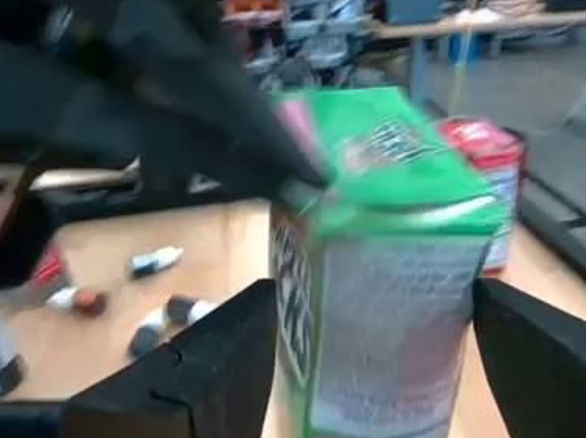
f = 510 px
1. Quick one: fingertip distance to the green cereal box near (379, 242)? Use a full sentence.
The gap from the gripper tips to the green cereal box near (379, 242) is around 20mm.
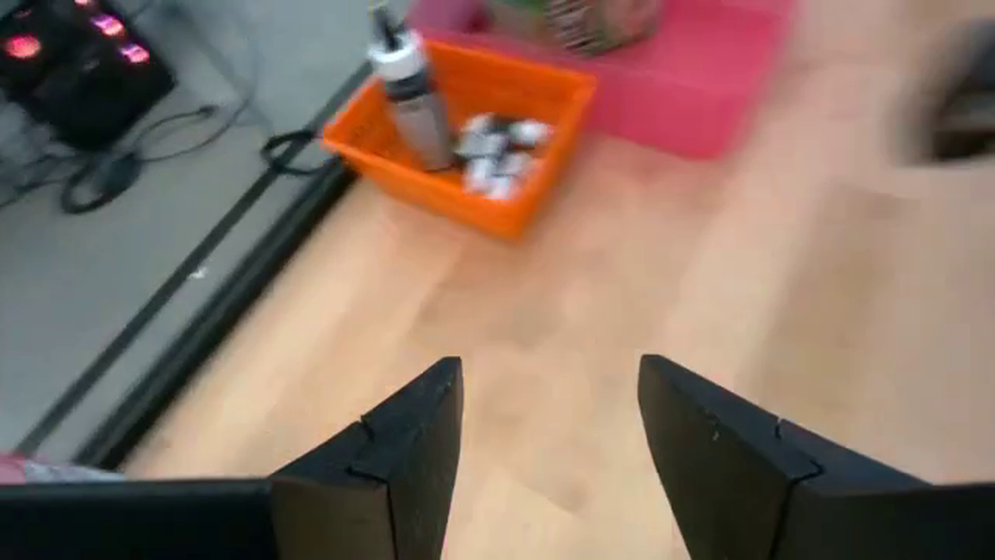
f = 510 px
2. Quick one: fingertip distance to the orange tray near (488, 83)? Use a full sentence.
The gap from the gripper tips to the orange tray near (488, 83) is around 300mm.
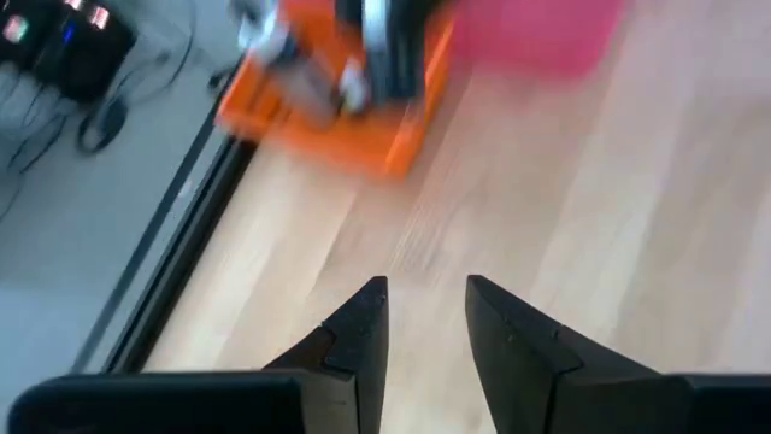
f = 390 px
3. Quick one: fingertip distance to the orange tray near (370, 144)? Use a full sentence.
The gap from the gripper tips to the orange tray near (370, 144) is around 212mm.
